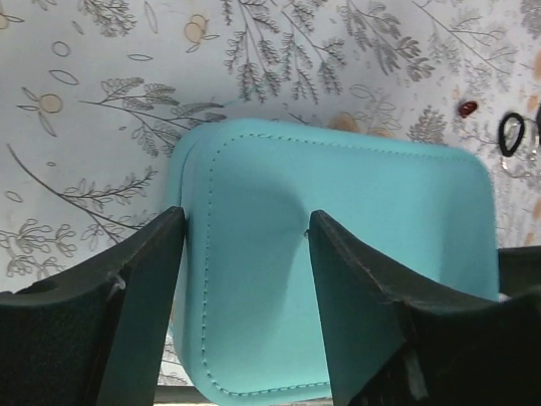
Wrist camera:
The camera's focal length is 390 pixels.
[request] Seen from the wrist camera, is moving the rounded teal stitched case located at x=248, y=180 toward the small red bead located at x=469, y=107 a move to the right or to the left?
A: left
B: right
[reply] B
[request] versus the rounded teal stitched case located at x=248, y=180, is the small red bead located at x=469, y=107 farther or closer in camera depth?
A: closer
B: farther
[reply] B
[request] Relative to the photo, should the small red bead located at x=469, y=107 be pushed down or up so it arrives at the rounded teal stitched case located at x=248, y=180?
A: up
B: down
[reply] B
